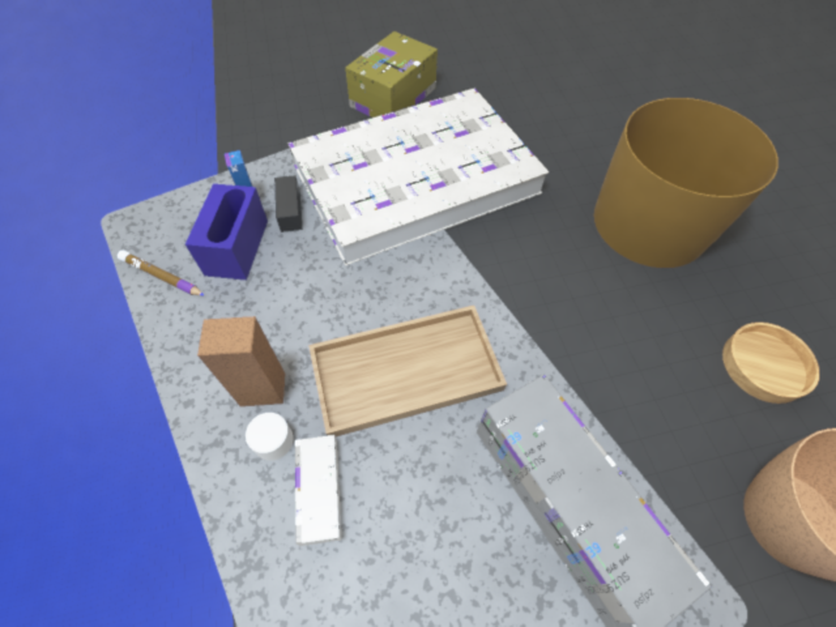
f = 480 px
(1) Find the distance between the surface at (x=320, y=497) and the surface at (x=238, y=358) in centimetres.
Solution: around 12.3 centimeters
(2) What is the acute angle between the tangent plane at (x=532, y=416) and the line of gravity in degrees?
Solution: around 90 degrees
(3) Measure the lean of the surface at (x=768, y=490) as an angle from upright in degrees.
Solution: around 8 degrees
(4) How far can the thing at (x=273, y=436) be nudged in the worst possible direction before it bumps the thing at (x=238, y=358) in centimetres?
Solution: around 1.6 centimeters
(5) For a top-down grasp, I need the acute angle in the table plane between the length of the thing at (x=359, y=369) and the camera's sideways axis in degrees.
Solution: around 16 degrees
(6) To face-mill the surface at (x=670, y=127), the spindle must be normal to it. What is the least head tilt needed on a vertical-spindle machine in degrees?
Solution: around 88 degrees
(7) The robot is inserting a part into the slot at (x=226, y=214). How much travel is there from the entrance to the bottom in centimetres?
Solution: around 3.8 centimeters
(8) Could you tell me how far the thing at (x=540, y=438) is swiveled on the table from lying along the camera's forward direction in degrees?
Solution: around 32 degrees
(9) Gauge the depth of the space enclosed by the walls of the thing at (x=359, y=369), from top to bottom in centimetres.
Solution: around 1.1 centimeters
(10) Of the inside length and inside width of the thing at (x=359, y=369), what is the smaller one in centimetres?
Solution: around 7.8 centimeters
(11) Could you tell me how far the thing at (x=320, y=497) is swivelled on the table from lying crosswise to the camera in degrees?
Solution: around 82 degrees
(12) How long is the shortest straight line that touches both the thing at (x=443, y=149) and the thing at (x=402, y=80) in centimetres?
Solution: around 1.6 centimeters
